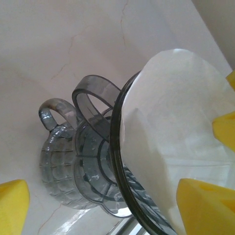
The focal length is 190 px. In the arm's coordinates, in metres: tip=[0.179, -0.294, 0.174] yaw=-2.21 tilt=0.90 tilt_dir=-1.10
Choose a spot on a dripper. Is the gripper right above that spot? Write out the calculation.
Dripper: at (115, 147)
Going straight down, the gripper lands at: (102, 189)
Offset right in the image ≈ 0.000 m
Offset up in the image ≈ 0.019 m
Image right, in the arm's axes = (cos(yaw), sin(yaw)) = (cos(-2.21), sin(-2.21)) = (-0.597, -0.803)
Image up, in the arm's axes = (-sin(yaw), cos(yaw)) = (0.803, -0.597)
Move = offset right × image right + offset up × image up = 0.000 × (-0.597, -0.803) + 0.019 × (0.803, -0.597) = (0.015, -0.011) m
Target = tip + move = (0.179, -0.294) + (0.015, -0.011) = (0.194, -0.305) m
Length of the move = √(0.015² + (-0.011)²) = 0.019 m
Lined up (within 0.02 m)? 0.019 < 0.02, so yes
